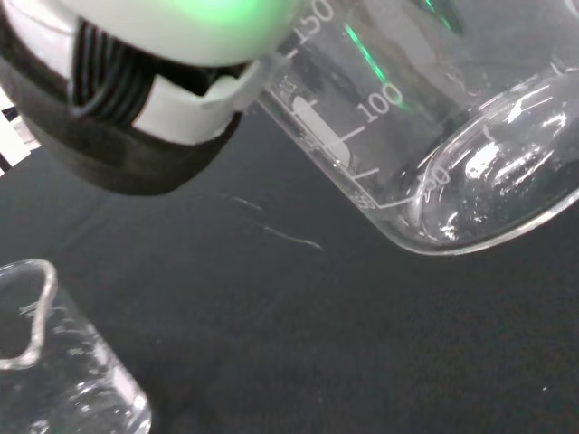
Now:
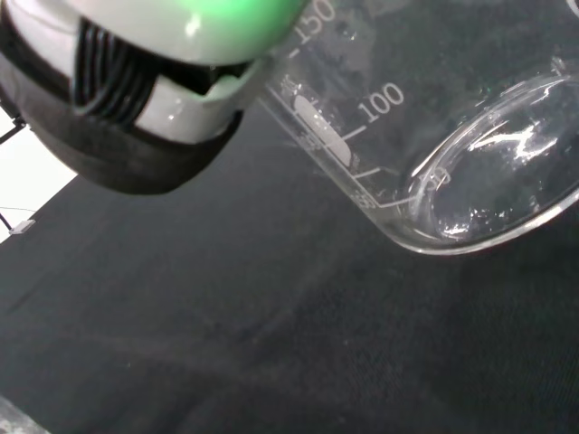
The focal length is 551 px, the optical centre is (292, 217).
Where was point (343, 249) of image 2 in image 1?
[298, 281]
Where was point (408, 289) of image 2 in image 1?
[340, 308]
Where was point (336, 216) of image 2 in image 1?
[289, 259]
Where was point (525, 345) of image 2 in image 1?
[396, 338]
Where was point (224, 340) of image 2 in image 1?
[228, 329]
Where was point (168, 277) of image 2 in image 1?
[165, 285]
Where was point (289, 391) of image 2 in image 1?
[280, 356]
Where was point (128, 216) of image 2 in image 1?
[98, 229]
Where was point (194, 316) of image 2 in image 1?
[199, 313]
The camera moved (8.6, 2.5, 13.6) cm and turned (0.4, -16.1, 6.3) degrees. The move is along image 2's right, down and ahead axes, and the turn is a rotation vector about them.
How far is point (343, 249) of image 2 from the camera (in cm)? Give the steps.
Match in image 1: (298, 281)
Lens distortion: small
Without the rotation = (298, 281) rotated by (-0.4, 16.1, -6.3) degrees = (465, 278)
Disparity in x = 465 - 343 = 122 px
Pixels from centre = 465 - 292 = 173 px
Depth = (focal length * move right - pixels from centre * move ahead) / disparity = (551 * 8.6 - 173 * 13.6) / 122 = (4738.6 - 2352.8) / 122 = 2385.8 / 122 = 19.6 cm
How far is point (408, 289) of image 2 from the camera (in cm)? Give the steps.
Match in image 1: (340, 308)
Lens distortion: small
Without the rotation = (340, 308) rotated by (-0.4, 16.1, -6.3) degrees = (515, 303)
Disparity in x = 515 - 408 = 107 px
Pixels from centre = 515 - 292 = 223 px
Depth = (focal length * move right - pixels from centre * move ahead) / disparity = (551 * 8.6 - 223 * 13.6) / 107 = (4738.6 - 3032.8) / 107 = 1705.8 / 107 = 15.9 cm
